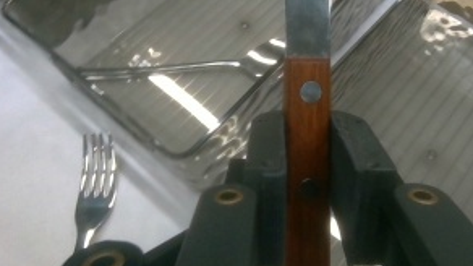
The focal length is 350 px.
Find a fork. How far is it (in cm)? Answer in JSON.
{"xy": [98, 182], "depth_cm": 23.9}
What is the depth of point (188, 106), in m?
0.266
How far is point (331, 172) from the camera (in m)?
0.085
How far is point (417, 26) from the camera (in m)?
0.306
